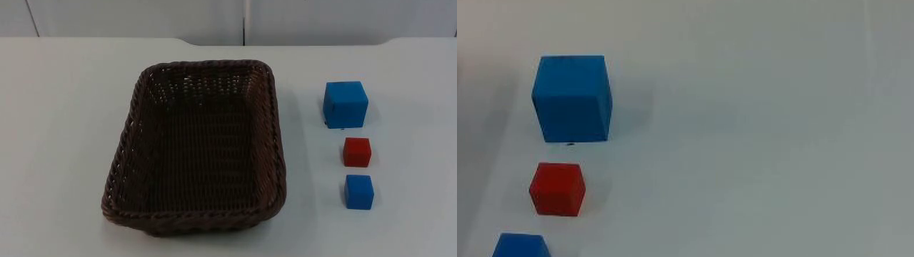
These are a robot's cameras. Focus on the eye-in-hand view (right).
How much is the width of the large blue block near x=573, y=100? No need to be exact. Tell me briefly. About 6 centimetres.
